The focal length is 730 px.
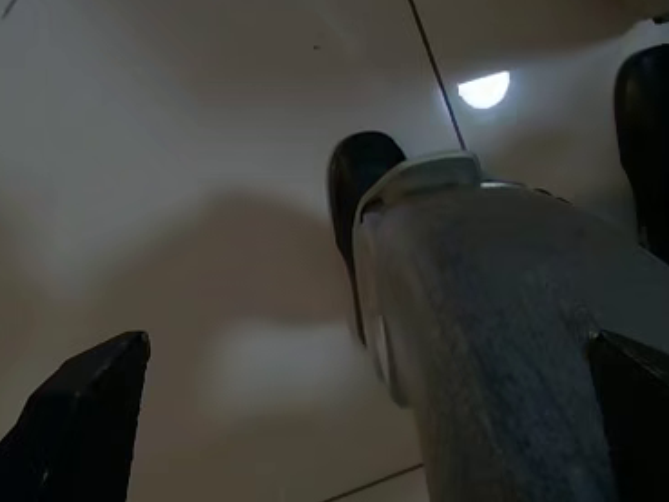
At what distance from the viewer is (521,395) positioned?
0.130 meters

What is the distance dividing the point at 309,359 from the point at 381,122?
0.208m

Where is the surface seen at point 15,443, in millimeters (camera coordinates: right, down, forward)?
(-35, 21, 77)

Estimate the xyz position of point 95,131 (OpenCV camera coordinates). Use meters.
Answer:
(-0.192, -0.096, 0.580)

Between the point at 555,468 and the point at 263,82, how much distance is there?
0.505 m

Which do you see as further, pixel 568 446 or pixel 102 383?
pixel 568 446

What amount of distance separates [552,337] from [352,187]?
0.439m

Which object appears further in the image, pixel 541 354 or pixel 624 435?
pixel 541 354

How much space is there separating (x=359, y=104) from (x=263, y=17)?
0.333 ft

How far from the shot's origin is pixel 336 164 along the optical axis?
0.588 m

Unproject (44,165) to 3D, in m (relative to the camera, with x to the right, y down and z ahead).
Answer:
(-0.235, -0.069, 0.581)

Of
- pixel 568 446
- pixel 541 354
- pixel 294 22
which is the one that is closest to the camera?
pixel 568 446

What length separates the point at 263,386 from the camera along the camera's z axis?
0.620 meters

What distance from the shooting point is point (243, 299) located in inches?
23.88

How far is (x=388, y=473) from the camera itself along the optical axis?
2.108 ft

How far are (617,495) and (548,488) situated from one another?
0.013 m

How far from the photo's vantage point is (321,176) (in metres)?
0.595

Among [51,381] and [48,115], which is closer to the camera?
[51,381]

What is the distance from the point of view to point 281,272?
23.83 inches

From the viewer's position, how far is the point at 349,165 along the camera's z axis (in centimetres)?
58.2

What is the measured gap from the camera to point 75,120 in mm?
578

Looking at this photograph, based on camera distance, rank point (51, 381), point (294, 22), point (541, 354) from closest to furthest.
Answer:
point (51, 381) < point (541, 354) < point (294, 22)
